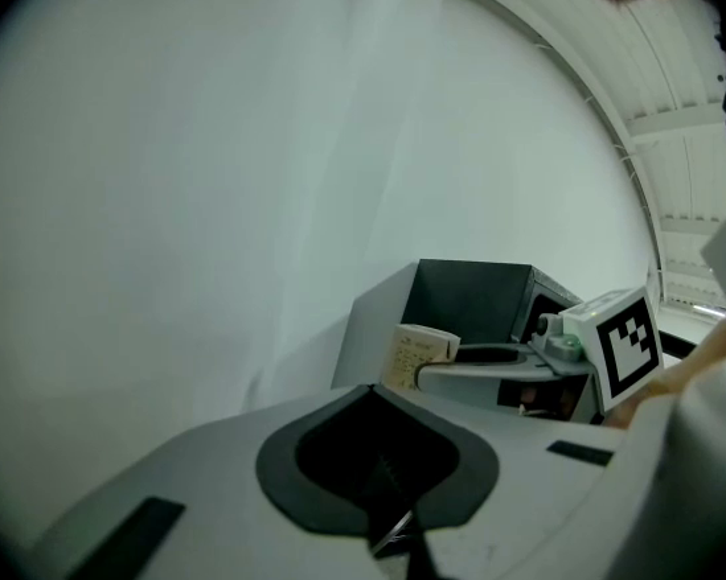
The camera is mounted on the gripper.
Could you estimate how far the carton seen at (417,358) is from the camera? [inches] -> about 7.0 in
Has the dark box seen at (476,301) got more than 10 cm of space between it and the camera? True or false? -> true
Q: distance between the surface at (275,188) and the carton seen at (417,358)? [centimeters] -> about 44.7 cm
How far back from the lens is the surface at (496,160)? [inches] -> about 22.6 in
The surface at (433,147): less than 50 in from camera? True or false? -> true
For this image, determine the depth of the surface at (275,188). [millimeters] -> about 404 mm
